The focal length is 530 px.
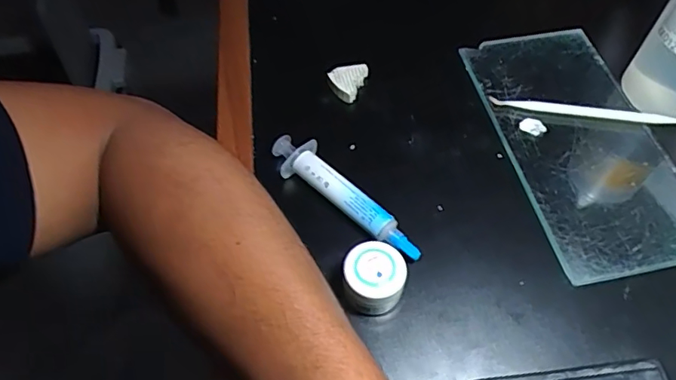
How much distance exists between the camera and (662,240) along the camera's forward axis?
0.312 m

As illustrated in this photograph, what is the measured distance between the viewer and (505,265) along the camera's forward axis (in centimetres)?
31.0

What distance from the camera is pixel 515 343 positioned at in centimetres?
28.5

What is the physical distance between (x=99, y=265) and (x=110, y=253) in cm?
3.3

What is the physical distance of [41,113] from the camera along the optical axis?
0.879 feet

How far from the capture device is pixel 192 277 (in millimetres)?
237

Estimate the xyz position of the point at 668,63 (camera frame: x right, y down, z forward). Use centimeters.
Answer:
(22.5, -8.6, 35.9)

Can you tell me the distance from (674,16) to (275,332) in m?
0.306

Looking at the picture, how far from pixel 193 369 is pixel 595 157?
0.835 metres

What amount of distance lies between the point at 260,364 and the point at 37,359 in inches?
34.29

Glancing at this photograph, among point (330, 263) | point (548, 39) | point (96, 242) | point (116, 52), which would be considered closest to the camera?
point (330, 263)

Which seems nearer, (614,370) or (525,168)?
(614,370)

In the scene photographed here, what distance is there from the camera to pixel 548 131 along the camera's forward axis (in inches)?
14.18

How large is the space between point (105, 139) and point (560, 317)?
0.263m

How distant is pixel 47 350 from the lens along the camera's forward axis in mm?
907

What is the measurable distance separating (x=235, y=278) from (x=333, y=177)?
11.5 cm

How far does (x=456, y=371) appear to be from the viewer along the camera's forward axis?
0.277 meters

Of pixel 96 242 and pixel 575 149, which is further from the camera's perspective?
pixel 96 242

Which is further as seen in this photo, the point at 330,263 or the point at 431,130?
the point at 431,130

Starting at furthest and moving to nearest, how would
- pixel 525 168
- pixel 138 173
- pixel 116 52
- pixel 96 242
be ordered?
pixel 116 52 > pixel 96 242 > pixel 525 168 > pixel 138 173

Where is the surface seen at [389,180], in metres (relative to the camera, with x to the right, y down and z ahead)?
(0.033, -0.006, 0.341)

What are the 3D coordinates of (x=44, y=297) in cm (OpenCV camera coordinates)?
(-49.7, 18.2, 89.6)

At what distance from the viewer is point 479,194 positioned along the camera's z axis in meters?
0.332
